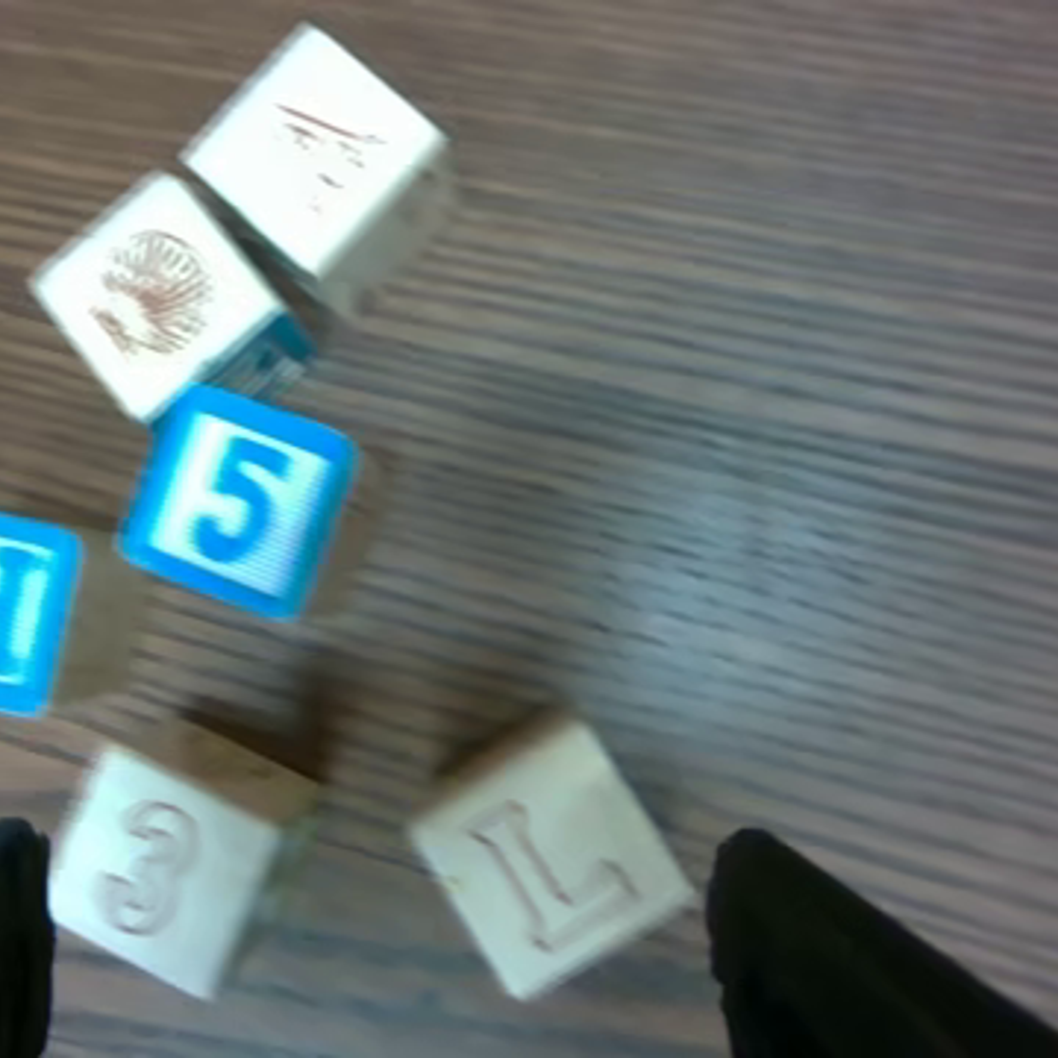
If this photo were flipped top-to-bottom, would the white cube near column 539, row 841 be to the right or left of the pale cube near column 324, row 157?
right
To move the pale cube near column 324, row 157 away from the middle of the image, do I slide it left or right?
left
